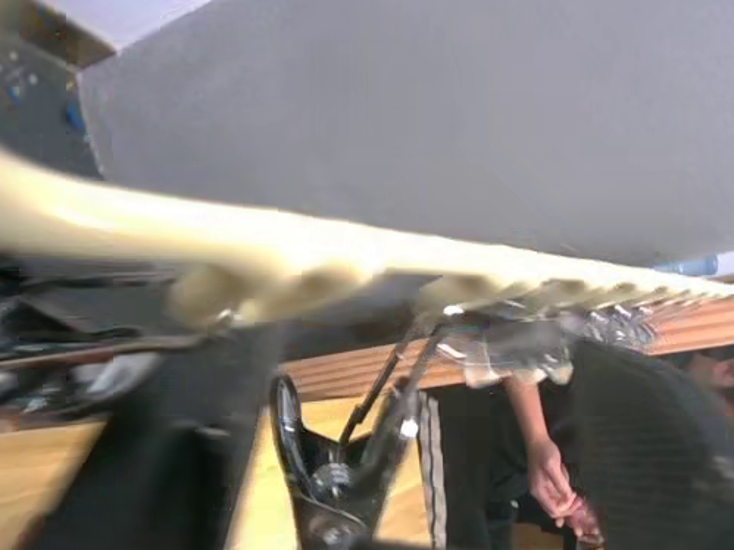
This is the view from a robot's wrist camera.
> Identify the one closer to the camera: point 289,296 or point 19,191.
point 19,191
> Identify the one closer to the camera: point 31,180 or point 259,412.
point 31,180
> Identify the one closer to the camera: point 620,415 or point 172,518.
point 172,518
> Depth reading at point 205,265 in centimeters? Just the number.
6.6
